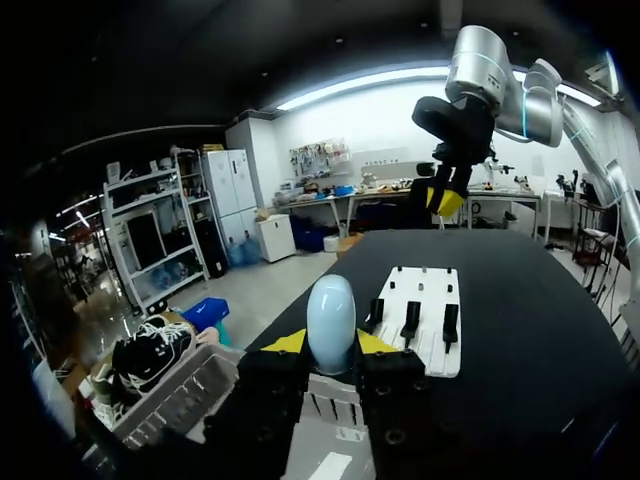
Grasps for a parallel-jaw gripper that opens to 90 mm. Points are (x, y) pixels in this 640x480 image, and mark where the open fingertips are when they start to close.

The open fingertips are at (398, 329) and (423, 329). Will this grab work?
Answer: Yes

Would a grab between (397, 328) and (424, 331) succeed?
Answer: Yes

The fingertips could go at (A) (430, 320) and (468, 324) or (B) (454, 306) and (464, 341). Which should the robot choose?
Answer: A

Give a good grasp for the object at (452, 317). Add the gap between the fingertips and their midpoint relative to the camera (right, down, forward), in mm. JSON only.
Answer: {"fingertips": [[435, 332], [462, 333]], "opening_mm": 42, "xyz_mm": [165, 118, 258]}

